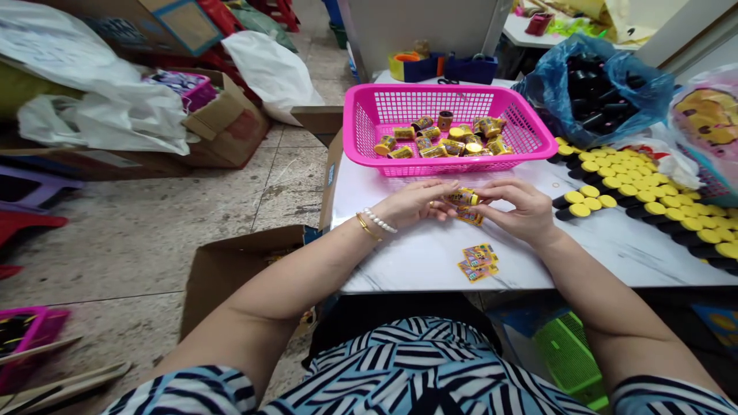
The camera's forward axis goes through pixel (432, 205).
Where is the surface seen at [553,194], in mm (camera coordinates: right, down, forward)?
(246, -29, 380)

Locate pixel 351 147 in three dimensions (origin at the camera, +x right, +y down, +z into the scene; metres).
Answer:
(-0.121, -0.115, 0.276)

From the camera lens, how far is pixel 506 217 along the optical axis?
0.25 m

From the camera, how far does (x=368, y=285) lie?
0.888ft

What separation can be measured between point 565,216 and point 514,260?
16.2 centimetres

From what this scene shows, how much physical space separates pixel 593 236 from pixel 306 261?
471mm

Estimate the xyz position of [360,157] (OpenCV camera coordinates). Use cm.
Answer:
(-10.6, -9.3, 27.2)

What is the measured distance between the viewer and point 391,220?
0.807ft

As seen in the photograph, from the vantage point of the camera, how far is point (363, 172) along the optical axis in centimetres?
36.1

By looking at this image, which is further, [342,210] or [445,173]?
[445,173]

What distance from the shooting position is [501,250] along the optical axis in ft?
1.02

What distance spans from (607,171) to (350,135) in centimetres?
48.6

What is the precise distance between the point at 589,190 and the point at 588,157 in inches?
4.35

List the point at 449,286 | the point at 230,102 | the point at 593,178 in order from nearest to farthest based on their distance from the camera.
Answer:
the point at 449,286 < the point at 593,178 < the point at 230,102

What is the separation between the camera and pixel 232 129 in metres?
1.00

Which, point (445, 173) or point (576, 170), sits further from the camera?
point (576, 170)

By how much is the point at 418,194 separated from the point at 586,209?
295 mm

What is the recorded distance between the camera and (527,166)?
419 millimetres

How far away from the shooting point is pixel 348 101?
32.6 cm

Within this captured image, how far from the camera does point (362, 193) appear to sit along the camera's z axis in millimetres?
338

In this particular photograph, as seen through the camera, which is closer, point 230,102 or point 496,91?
point 496,91

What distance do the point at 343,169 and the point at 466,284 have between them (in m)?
0.35

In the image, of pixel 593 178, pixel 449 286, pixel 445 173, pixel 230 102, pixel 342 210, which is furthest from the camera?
pixel 230 102
